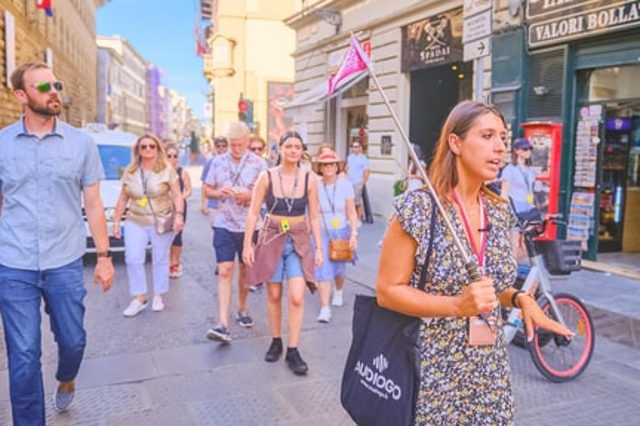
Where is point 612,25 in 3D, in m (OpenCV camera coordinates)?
(3.97, -2.54, 7.77)

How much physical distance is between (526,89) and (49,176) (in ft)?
27.1

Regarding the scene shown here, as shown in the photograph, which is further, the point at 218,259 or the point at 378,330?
the point at 218,259

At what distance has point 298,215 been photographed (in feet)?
15.4

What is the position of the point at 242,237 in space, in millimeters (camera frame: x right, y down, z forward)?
(-721, 225, 5393)

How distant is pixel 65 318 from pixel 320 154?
11.3ft

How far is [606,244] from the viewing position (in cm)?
913

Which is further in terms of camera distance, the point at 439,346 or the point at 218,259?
the point at 218,259

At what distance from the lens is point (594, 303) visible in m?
6.55

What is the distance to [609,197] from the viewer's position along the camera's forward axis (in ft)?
29.7

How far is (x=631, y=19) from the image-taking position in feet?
24.6

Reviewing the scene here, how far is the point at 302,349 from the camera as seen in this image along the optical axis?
506cm

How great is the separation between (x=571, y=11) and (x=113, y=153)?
7.68m

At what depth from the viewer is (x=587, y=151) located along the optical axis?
8.57 m

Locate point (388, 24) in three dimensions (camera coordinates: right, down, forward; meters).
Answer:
(1.61, -4.42, 13.43)

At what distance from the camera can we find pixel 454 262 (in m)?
2.01

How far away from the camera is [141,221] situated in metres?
6.16

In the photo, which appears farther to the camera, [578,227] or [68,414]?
[578,227]

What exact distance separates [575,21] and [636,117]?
1.89 metres

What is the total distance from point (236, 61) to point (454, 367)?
89.1 feet

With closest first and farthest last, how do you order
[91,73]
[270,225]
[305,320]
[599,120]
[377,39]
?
[270,225] → [305,320] → [599,120] → [377,39] → [91,73]

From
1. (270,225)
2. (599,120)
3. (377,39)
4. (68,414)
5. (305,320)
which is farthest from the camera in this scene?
(377,39)

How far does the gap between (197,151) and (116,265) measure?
159ft
